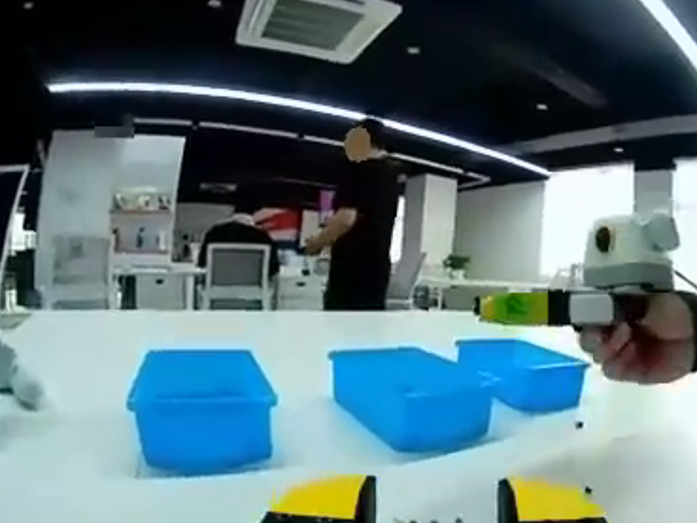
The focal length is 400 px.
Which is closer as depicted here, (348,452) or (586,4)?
(348,452)

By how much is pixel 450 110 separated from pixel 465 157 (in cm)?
115.5

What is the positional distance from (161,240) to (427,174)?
11.379ft

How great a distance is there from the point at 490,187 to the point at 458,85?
2296 mm

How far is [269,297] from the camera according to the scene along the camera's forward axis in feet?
9.256

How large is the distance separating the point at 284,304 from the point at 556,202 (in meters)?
3.822

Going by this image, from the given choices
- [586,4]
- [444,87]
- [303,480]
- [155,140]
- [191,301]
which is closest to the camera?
[303,480]

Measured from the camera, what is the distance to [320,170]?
5216mm

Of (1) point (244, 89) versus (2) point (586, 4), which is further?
(1) point (244, 89)

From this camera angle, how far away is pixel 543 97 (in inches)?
127.66

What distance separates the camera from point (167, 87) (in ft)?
10.998

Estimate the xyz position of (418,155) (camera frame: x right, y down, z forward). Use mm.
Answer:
(858, -1364, 4940)

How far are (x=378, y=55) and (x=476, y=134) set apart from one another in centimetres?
203.0

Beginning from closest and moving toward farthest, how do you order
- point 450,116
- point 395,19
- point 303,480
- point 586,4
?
point 303,480, point 586,4, point 395,19, point 450,116

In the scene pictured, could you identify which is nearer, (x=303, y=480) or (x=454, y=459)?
(x=303, y=480)

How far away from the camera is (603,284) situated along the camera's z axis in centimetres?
29.0

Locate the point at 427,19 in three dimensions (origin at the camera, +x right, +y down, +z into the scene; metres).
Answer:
(0.461, -1.687, 2.359)

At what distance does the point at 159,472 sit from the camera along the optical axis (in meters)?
0.248

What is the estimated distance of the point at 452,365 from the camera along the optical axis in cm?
42.0

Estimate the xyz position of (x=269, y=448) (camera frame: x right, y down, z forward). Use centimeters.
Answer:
(-6.9, 14.7, 29.2)

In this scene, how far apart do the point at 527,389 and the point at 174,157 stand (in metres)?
4.140

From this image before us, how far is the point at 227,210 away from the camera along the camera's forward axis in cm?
508.8

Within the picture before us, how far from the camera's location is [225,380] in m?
0.422
